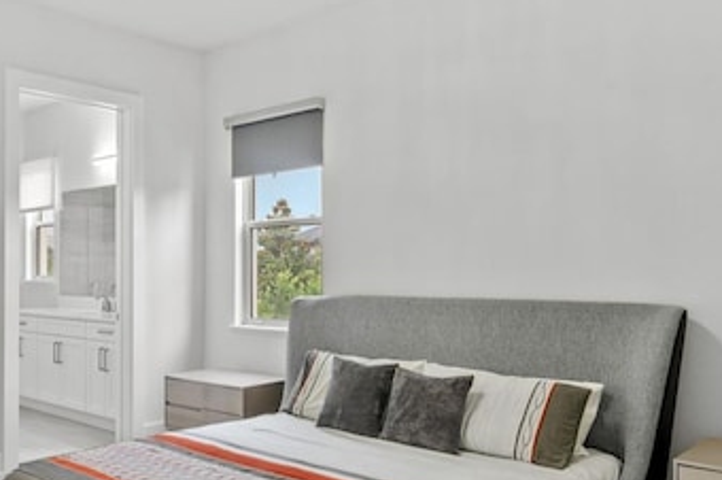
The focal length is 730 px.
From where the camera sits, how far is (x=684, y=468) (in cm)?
267

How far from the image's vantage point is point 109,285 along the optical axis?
19.5 feet

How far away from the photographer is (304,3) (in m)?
4.46

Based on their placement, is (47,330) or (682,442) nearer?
(682,442)

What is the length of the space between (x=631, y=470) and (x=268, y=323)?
271 centimetres

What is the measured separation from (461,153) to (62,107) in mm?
4221

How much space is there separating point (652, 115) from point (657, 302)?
836 mm

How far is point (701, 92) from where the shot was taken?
325 centimetres

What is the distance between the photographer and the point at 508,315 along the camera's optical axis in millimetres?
3571

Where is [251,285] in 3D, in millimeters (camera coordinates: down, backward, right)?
(329, -5165, -784)

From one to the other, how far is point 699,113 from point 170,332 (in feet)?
11.6

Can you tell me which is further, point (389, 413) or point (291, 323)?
point (291, 323)

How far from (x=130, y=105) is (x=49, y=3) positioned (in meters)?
0.80

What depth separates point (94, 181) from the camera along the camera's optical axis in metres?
6.19

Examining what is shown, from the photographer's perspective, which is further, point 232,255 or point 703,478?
point 232,255

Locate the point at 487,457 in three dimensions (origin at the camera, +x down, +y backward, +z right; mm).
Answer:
(908, -3036, 522)

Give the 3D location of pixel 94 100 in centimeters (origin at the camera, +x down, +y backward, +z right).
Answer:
(-90, -469, -173)

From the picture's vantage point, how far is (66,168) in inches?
255

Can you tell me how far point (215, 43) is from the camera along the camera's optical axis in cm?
517

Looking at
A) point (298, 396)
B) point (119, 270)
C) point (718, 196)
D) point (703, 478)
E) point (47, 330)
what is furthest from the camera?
point (47, 330)

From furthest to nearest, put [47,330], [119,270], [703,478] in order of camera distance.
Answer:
[47,330]
[119,270]
[703,478]

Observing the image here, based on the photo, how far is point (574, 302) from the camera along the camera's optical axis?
11.3 ft

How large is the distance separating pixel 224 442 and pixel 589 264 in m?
1.88
